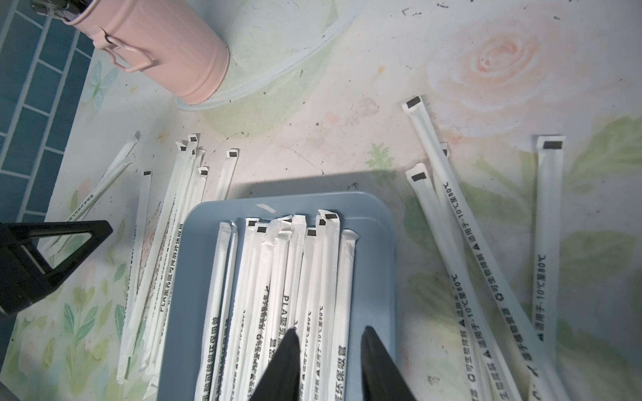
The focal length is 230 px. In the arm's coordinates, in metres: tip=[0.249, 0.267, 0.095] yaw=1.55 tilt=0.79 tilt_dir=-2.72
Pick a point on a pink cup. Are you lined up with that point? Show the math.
Pink cup: at (154, 32)
Where the gripper would land if lowered straight down: (368, 305)
Gap right in the image ~ -0.183 m
Gap up in the image ~ 0.232 m
Image right, in the arm's axes = (cos(yaw), sin(yaw)) = (cos(1.55), sin(1.55)) = (0.021, 1.000)
Image up, in the arm's axes = (-sin(yaw), cos(yaw)) = (-1.000, 0.021)
Move = gap right * image right + gap up * image up = -0.183 * (0.021, 1.000) + 0.232 * (-1.000, 0.021) = (-0.236, -0.178) m
New position = tip + move = (0.249, 0.267) + (-0.236, -0.178) = (0.013, 0.089) m
Length of the move = sqrt((-0.236)**2 + (-0.178)**2) = 0.296 m
Lined up (within 0.02 m)? 0.296 >= 0.02, so no
